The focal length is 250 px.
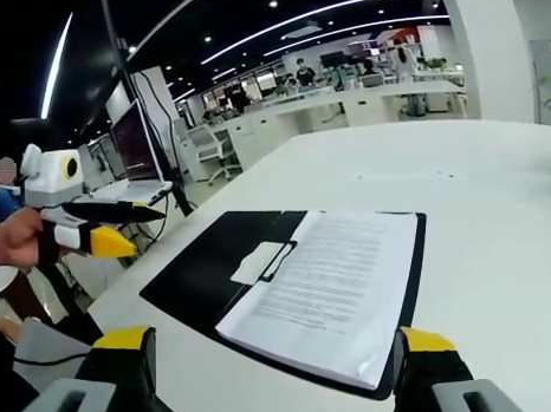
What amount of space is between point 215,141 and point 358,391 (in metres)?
3.32

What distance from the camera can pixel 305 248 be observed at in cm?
40.5

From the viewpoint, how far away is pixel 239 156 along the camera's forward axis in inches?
121.19

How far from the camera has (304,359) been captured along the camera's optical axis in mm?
223

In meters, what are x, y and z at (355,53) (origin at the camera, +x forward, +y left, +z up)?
(4.165, -1.595, 3.085)

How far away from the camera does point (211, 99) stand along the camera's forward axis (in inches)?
204.21

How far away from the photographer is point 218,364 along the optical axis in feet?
0.85

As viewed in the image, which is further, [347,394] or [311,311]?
[311,311]

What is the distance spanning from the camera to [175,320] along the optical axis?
0.35 m

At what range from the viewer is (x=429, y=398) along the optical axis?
2.70 inches

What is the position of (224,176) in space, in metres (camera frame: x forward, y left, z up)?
(3.554, 0.740, 0.433)

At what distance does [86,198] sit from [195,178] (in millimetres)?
3551

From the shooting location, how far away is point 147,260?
0.57m

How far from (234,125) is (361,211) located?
281.0 cm

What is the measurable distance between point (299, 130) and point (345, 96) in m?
0.88

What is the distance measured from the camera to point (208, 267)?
1.511ft

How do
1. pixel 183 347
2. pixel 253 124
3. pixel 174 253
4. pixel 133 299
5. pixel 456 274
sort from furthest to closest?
pixel 253 124
pixel 174 253
pixel 133 299
pixel 183 347
pixel 456 274

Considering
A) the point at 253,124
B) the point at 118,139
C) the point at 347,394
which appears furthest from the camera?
the point at 253,124

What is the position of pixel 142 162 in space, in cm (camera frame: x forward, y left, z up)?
(64.1, 38.1, 13.2)

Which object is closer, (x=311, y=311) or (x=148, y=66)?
(x=311, y=311)

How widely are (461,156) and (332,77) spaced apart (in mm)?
5539

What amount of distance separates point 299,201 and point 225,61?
572.6 cm
